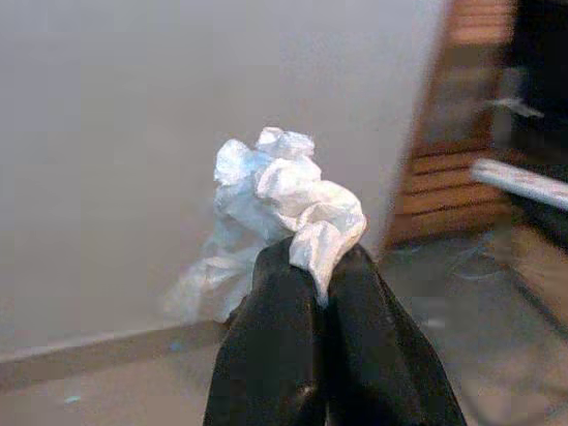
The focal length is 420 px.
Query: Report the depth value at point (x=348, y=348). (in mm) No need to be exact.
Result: 61 millimeters.
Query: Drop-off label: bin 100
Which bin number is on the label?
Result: The label says bin 100.
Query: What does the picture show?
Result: A dark gripper holds a crumpled white piece of thin material in front of a pale wall.
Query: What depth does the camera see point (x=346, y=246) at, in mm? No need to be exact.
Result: 79 millimeters.
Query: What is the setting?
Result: It is an indoor space with a pale wall and a greyish-brown floor.
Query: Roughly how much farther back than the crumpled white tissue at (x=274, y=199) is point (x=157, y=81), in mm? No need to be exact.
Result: 452 millimeters.
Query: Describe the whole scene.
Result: Two dark gripper fingers hold a crumpled, thin white item that looks like tissue or plastic. Behind it are a plain pale wall and a floor with a few small scraps on it. On the right, out of focus, are brown wooden slats and some dark objects, one with a pale bar across it.
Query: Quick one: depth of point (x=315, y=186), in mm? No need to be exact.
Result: 94 millimeters.
